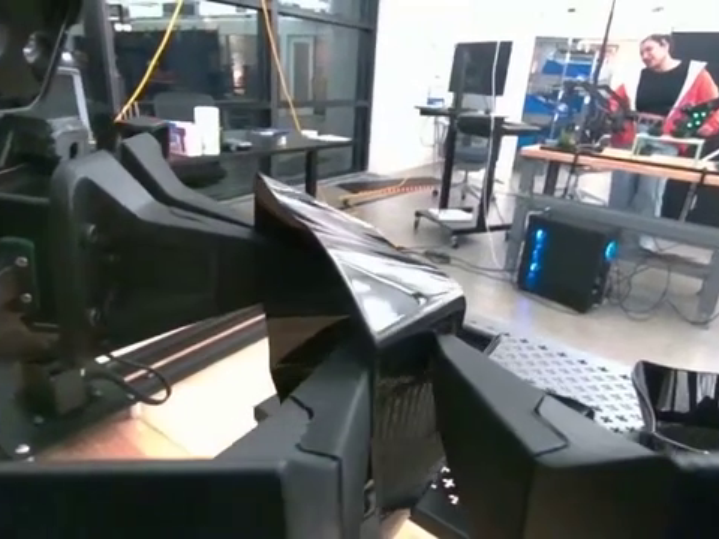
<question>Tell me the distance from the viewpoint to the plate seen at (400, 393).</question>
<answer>10 centimeters, roughly.</answer>
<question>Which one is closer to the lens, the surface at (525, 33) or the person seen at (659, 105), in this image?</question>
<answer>the person seen at (659, 105)</answer>
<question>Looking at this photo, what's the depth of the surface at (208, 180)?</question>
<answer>Looks like 351 centimeters.</answer>
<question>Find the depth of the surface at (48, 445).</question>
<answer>That's 45 centimeters.</answer>
